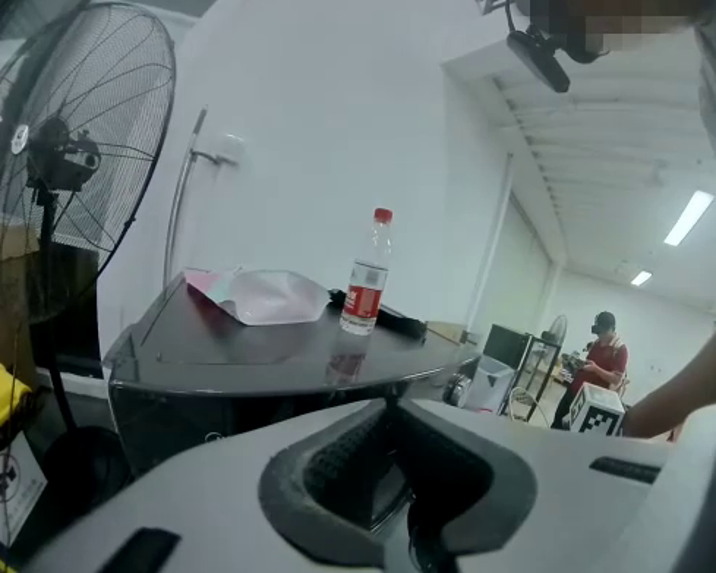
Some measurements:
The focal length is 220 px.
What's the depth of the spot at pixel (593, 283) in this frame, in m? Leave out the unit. 2.82
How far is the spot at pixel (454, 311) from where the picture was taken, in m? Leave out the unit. 1.72
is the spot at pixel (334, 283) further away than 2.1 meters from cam no
